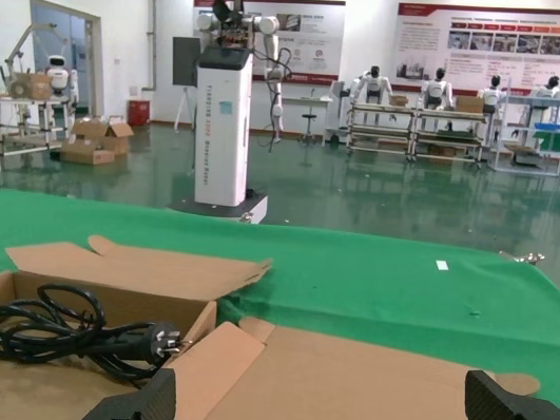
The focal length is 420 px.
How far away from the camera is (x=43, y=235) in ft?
2.383

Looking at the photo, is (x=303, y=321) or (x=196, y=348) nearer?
(x=196, y=348)

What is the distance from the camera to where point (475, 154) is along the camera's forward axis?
5.665 metres

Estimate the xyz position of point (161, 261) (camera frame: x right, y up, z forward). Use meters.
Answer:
(-0.181, -0.078, 0.637)

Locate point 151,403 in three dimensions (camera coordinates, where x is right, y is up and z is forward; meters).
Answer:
(-0.040, -0.060, 0.128)

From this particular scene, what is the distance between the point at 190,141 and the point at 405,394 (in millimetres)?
6002

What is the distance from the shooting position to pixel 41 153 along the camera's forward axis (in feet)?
16.135

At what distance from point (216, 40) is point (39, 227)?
213.3 cm

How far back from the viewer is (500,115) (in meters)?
5.462

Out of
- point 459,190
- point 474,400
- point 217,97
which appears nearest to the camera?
point 474,400

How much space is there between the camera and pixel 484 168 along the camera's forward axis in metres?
5.489

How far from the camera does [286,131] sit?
6594 mm

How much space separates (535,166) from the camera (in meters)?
5.510

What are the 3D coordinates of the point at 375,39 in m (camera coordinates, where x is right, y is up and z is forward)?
(1.424, 2.524, 6.058)

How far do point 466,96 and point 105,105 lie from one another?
17.323ft

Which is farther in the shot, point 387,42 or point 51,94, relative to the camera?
point 387,42

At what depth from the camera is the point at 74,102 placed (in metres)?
5.180

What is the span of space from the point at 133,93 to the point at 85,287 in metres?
6.944

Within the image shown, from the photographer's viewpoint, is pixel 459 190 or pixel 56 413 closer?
pixel 56 413

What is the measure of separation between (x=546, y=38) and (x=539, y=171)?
1.868 meters

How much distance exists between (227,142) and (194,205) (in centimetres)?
45.7

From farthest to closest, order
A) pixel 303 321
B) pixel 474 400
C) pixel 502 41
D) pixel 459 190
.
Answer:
1. pixel 502 41
2. pixel 459 190
3. pixel 303 321
4. pixel 474 400

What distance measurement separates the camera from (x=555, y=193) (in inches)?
178.55
